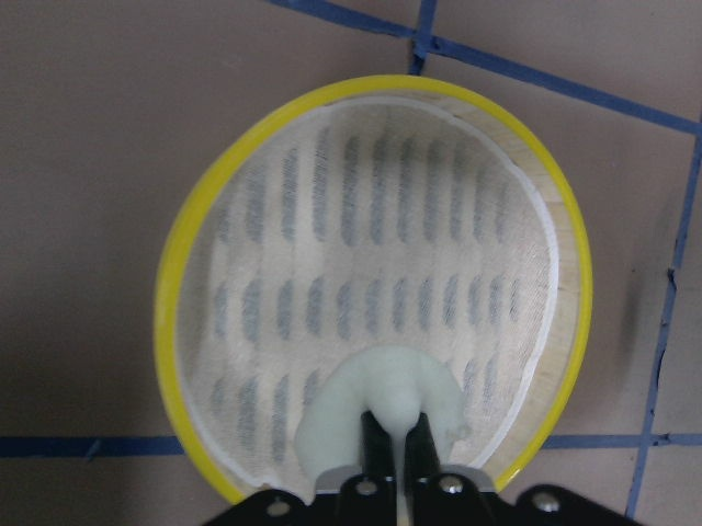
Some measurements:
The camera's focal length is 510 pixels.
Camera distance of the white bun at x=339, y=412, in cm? Roughly 18.0 centimetres from the viewpoint.
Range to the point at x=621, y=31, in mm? Somewhere near 339 millimetres.
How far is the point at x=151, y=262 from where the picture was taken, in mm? Estimated at 251 millimetres.
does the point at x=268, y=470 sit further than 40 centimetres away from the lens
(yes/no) no
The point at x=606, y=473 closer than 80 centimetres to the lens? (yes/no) yes
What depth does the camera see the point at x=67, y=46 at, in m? The point at x=67, y=46 sits about 0.228 metres away.
